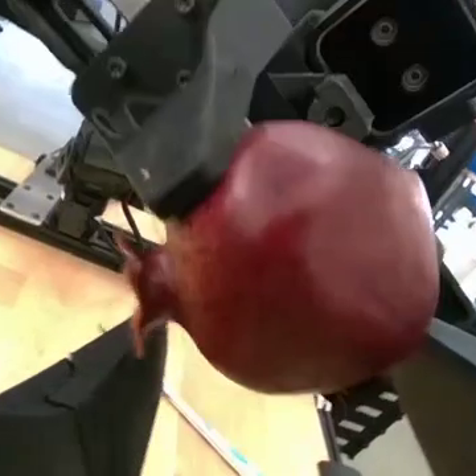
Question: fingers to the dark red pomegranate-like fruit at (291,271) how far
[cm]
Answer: 4.0 centimeters

